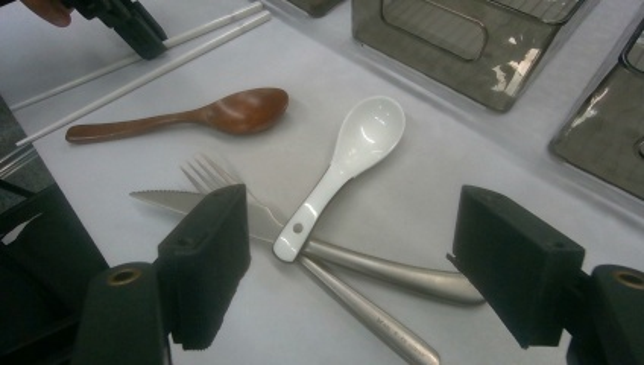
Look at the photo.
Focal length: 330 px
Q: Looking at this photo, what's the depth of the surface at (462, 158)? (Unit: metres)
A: 0.232 m
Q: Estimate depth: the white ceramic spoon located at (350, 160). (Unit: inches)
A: 8.7 in
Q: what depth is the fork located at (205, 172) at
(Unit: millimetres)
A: 243 mm
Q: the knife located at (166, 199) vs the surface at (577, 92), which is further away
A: the surface at (577, 92)
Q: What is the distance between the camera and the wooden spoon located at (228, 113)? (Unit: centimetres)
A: 24.6 cm
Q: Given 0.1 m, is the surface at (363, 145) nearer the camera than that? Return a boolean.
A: false
